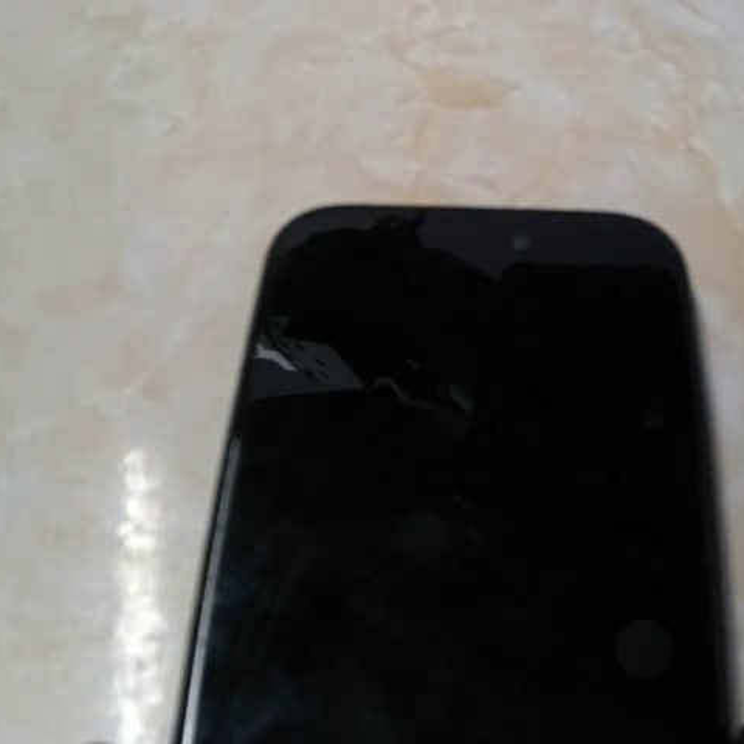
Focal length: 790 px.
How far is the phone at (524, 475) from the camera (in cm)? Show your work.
Actual span ≈ 7.1 cm
Endpoints: (222, 475), (712, 475)
Apparent span = 712 - 222 = 490 px
Depth = focal length * actual span / apparent span = 790 * 7.1 / 490 = 11.4 cm
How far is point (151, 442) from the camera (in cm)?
12.5
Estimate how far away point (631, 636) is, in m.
0.099
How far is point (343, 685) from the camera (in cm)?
9.8
